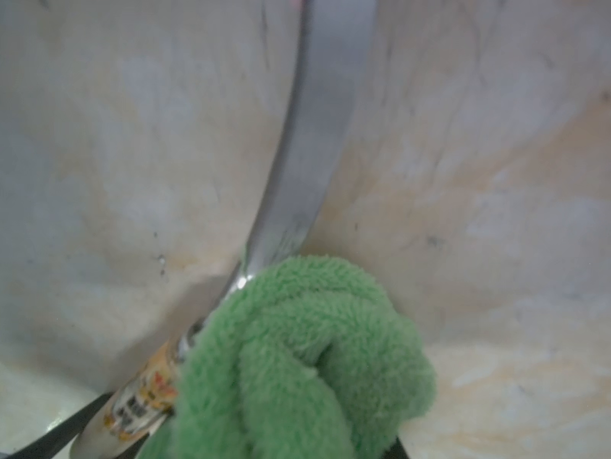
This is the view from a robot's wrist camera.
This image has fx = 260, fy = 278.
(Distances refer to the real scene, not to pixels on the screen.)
Pixel <227, 196> and pixel <23, 69>: distance?
Around 61 millimetres

what is distance of pixel <545, 322> to the camera
Around 77 millimetres

Identify the one closer to the camera: pixel <47, 247> or pixel <23, 69>.
Pixel <23, 69>

Along the viewing direction, how far away is pixel <153, 140>?
Around 80 millimetres

does pixel <191, 229> sit further than 40 millimetres away from the lens
Yes

Give the depth of pixel <227, 196> relative to the camera.
Around 83 millimetres

What's the as-the-crow-flies distance from pixel <191, 229> to pixel <83, 126>?
Around 40 millimetres

